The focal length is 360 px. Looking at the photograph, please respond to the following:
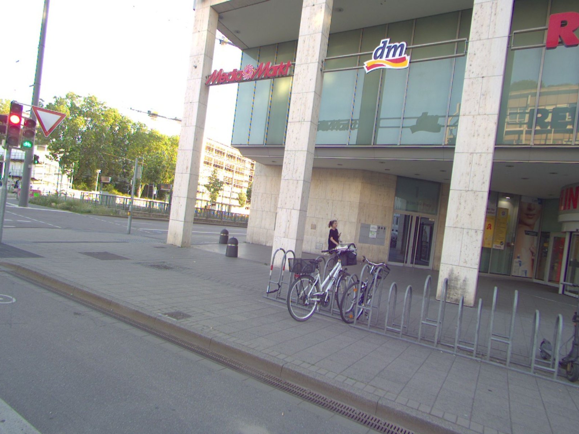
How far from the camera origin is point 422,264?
68.4 ft

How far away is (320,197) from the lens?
1777 cm

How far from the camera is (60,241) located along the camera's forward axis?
11366 millimetres

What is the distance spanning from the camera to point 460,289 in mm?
8900

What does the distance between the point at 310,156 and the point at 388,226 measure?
7.22 metres

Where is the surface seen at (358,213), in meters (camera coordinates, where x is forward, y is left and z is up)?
(16.89, -3.25, 0.14)

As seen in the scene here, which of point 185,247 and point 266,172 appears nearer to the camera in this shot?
point 185,247

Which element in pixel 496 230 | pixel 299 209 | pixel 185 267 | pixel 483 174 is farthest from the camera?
pixel 496 230

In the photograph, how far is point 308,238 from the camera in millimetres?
17889

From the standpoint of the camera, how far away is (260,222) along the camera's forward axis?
19184 millimetres

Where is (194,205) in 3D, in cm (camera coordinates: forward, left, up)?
(1429, 381, 43)

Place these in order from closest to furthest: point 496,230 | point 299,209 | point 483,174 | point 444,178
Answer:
point 483,174
point 299,209
point 444,178
point 496,230

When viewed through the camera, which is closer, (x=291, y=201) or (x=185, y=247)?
(x=291, y=201)

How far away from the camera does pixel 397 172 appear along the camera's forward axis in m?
16.3

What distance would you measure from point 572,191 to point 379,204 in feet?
23.8

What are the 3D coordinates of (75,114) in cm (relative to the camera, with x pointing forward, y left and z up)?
(7453, 4502, 2068)

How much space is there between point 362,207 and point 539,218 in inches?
378

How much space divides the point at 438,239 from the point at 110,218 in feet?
69.4

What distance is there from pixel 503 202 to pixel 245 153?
1499 centimetres

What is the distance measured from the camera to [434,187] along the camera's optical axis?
63.7ft

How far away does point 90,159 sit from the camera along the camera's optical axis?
7497 cm

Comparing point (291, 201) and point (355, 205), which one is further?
point (355, 205)

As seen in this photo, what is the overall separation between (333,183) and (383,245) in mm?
3755
